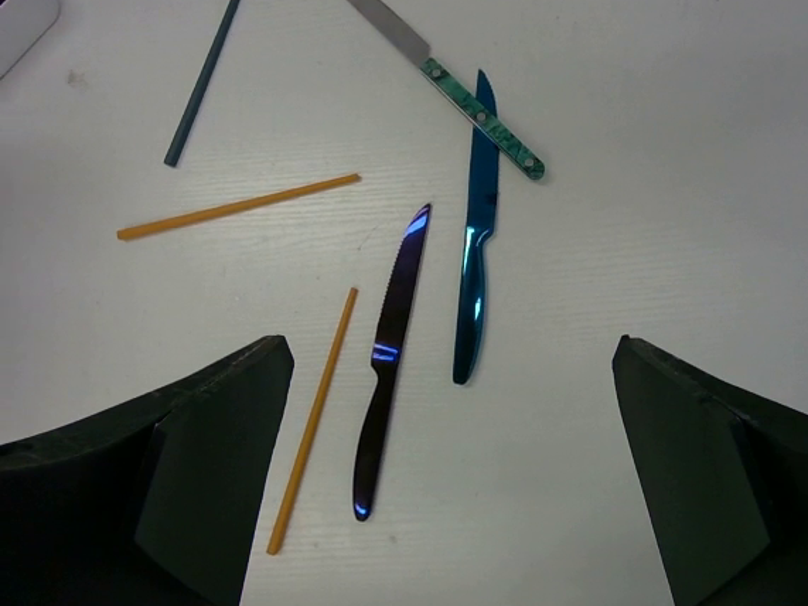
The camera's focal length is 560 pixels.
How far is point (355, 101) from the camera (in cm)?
39.7
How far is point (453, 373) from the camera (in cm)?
36.6
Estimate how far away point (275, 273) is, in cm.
39.3
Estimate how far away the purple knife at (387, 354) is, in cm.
37.2
